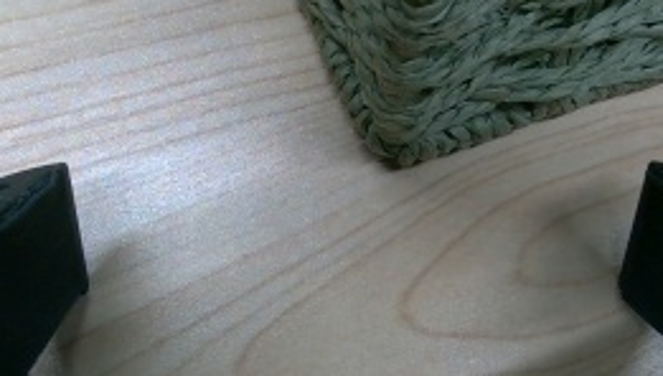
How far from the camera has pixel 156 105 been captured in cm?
15.0

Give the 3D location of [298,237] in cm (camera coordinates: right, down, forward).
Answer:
(-0.8, 1.2, 13.7)

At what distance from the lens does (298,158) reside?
0.478ft

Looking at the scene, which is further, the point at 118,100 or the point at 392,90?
the point at 118,100

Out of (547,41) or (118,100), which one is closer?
(547,41)

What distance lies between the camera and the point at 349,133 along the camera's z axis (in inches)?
5.88

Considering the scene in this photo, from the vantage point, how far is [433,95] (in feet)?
0.388

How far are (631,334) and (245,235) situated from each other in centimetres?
9.6

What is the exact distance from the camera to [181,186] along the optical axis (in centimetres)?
14.1

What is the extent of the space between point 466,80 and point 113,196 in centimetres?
9.0

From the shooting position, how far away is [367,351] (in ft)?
0.418

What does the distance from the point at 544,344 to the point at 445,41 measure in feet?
0.246

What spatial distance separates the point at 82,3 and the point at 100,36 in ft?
0.045

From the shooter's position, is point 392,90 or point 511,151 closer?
point 392,90

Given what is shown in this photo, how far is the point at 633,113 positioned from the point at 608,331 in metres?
0.063

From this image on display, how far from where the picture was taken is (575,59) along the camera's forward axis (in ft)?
0.433

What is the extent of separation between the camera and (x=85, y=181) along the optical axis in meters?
0.140

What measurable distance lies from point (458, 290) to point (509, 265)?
0.048ft

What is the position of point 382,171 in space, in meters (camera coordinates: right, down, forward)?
(0.013, -0.004, 0.145)

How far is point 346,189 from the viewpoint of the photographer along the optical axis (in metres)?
0.143

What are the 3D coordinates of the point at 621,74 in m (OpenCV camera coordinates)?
(0.076, -0.030, 0.146)
